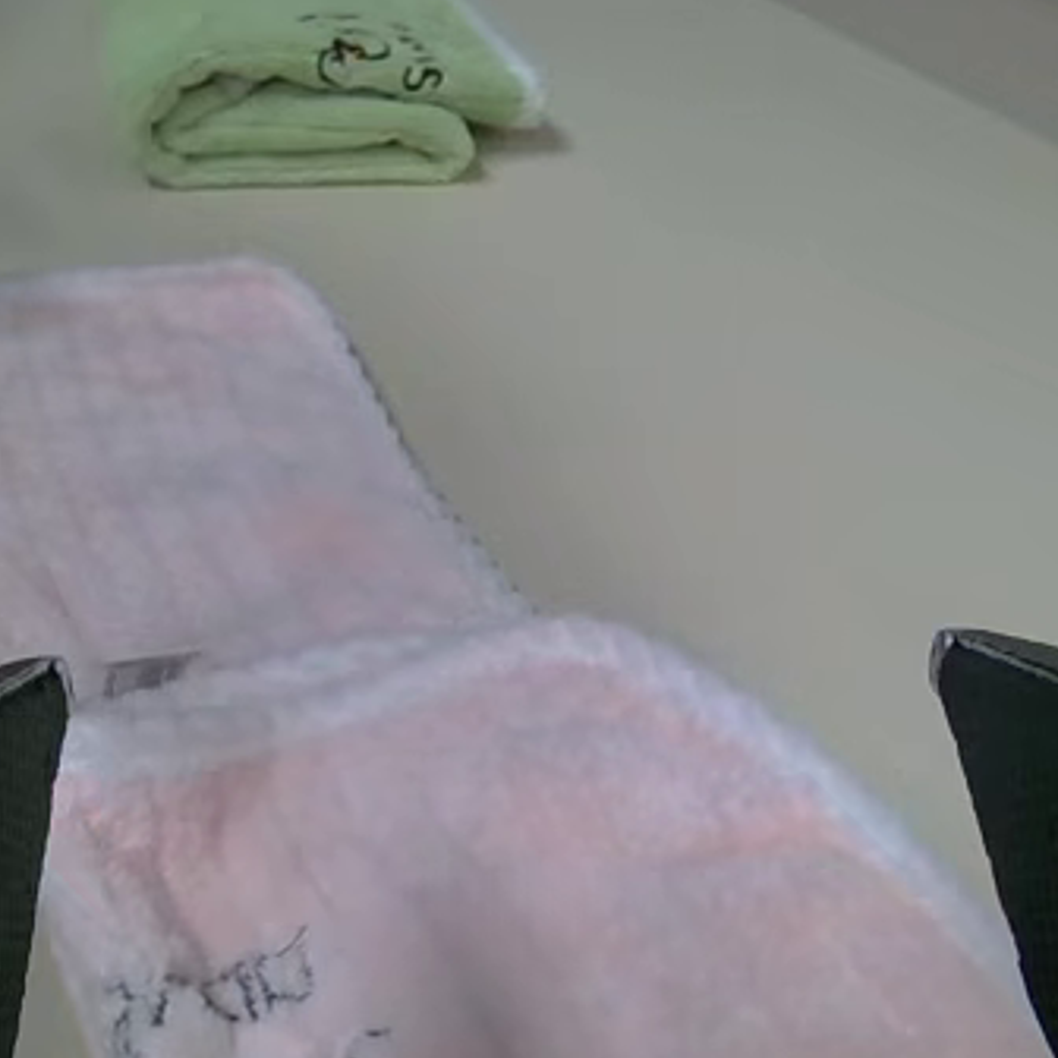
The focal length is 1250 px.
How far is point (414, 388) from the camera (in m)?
0.353
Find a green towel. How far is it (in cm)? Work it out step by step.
Pixel: (266, 58)
Edge pixels: (105, 61), (521, 61)
Size in the image = 521 - 105 = 416 px
True size ≈ 15.4 cm
Distance = focal length · true size / size in the image = 1250 · 15.4 / 416 = 46.3 cm
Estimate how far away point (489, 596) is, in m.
0.285
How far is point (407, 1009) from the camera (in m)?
0.203
